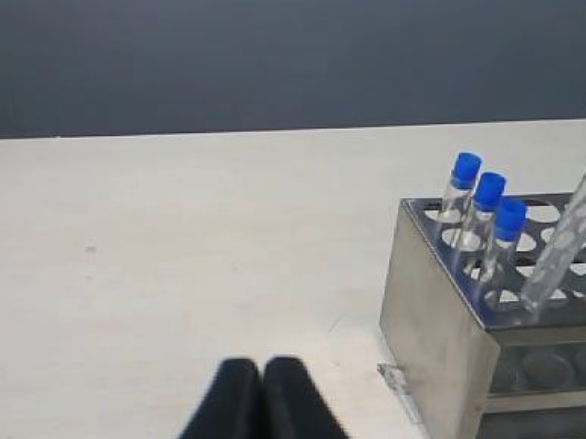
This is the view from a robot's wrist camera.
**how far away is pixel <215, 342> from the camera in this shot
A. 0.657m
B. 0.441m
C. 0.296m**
B

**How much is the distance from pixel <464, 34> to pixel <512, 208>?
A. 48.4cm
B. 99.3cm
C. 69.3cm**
C

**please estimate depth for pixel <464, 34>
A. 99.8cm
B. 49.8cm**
A

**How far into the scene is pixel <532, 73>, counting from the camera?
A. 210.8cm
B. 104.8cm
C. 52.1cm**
B

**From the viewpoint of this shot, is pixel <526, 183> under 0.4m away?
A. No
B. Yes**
A

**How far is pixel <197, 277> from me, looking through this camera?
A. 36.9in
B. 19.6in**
B

